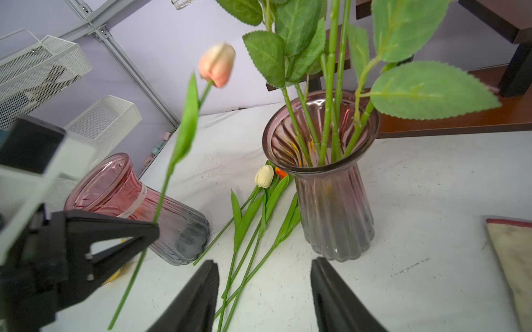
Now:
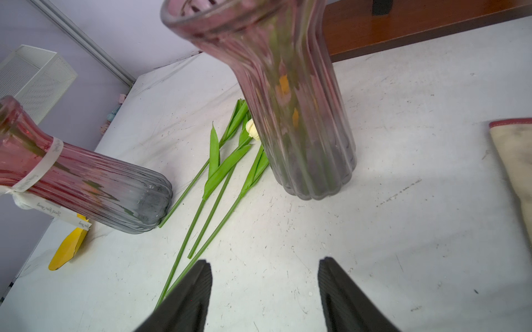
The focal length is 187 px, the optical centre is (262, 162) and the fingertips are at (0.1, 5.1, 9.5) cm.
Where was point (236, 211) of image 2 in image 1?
[267, 260]
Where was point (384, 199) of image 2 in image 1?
[397, 271]
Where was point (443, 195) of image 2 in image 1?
[448, 275]
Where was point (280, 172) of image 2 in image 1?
[312, 236]
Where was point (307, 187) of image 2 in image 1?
[332, 250]
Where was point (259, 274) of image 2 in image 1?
[285, 322]
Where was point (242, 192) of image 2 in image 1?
[275, 243]
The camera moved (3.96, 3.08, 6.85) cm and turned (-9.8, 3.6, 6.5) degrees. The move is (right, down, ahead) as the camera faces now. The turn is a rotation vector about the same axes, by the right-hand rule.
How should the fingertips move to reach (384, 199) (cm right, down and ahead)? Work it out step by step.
Same point in image 1: (397, 271)
Lens distortion: small, but non-square pixels can throw off triangulation
Depth ≈ 20.9 cm
Right of the camera ≈ 13.7 cm
Down from the camera ≈ 3.9 cm
Offset = (right, down, depth) - fingertips = (13.7, 3.9, 20.9) - (0.1, 5.1, 9.5) = (13.6, -1.2, 11.4) cm
Between the fingers? no
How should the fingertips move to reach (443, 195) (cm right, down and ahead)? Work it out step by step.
Same point in image 1: (448, 275)
Lens distortion: small, but non-square pixels can throw off triangulation
Depth ≈ 19.0 cm
Right of the camera ≈ 18.4 cm
Down from the camera ≈ 3.2 cm
Offset = (right, down, depth) - fingertips = (18.4, 3.2, 19.0) - (0.1, 5.1, 9.5) = (18.3, -1.9, 9.5) cm
Between the fingers? no
